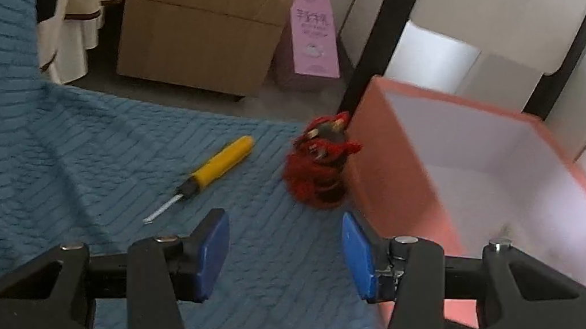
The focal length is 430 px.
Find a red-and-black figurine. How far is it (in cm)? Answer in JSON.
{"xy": [321, 161], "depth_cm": 42.6}
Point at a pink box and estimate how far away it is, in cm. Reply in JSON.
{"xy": [397, 173], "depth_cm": 40.9}
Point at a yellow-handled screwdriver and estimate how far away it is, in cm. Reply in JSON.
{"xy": [215, 167], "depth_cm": 43.9}
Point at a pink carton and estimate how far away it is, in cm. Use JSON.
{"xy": [314, 35], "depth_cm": 135.6}
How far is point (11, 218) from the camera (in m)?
0.327
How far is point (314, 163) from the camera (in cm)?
43.0
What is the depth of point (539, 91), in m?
0.601
